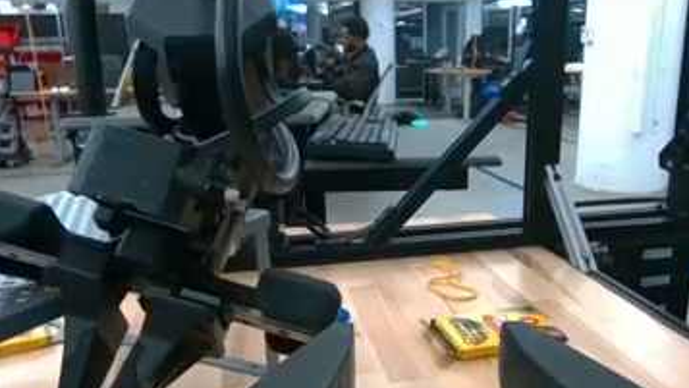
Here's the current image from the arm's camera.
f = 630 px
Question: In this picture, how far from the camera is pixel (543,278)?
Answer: 69.5 centimeters

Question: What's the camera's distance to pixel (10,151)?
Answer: 461.6 centimeters

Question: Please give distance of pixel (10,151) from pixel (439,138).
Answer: 418.4 centimeters

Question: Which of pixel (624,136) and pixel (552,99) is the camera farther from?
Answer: pixel (624,136)

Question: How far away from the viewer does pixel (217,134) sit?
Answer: 30.2 centimeters

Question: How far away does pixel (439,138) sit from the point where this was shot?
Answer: 133.9 centimeters

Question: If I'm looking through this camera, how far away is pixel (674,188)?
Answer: 85.5 centimeters

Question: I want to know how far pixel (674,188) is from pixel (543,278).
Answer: 30.5 centimeters

